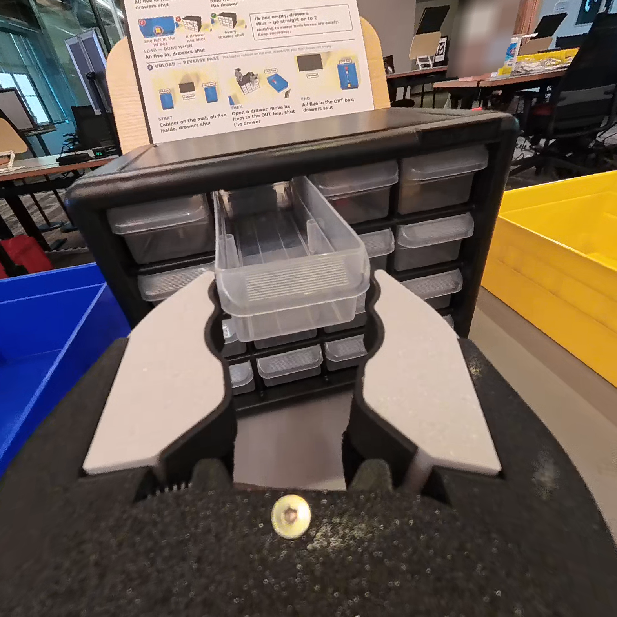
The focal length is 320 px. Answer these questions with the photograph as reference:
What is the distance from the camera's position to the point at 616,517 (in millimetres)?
209

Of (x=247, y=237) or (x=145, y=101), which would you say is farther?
(x=145, y=101)

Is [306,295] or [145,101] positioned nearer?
[306,295]

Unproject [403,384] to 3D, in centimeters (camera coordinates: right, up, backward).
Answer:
(2.2, -1.8, -7.7)

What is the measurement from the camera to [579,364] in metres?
0.305

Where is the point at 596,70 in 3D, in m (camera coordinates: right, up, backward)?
(1.818, 1.520, -2.030)

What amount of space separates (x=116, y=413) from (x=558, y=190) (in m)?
0.523

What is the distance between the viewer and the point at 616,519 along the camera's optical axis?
0.208m

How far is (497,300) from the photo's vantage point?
0.392m

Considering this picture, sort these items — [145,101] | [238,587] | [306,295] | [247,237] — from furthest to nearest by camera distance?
[145,101] → [247,237] → [306,295] → [238,587]

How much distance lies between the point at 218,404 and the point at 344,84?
450 mm

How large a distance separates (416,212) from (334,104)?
0.852ft

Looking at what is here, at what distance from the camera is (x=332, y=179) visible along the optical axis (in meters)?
0.188

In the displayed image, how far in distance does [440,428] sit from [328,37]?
48.7cm

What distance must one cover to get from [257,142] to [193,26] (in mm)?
306

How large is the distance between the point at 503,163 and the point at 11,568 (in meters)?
0.261

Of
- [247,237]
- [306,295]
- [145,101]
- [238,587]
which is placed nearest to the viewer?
[238,587]

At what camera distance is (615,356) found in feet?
0.891

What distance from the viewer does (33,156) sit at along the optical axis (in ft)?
8.249

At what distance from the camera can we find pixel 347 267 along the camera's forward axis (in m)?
0.113

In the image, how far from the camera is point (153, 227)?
0.173 m

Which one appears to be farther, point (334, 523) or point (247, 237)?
point (247, 237)

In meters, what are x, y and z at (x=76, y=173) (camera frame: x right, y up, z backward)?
(-1.637, 0.951, -2.117)
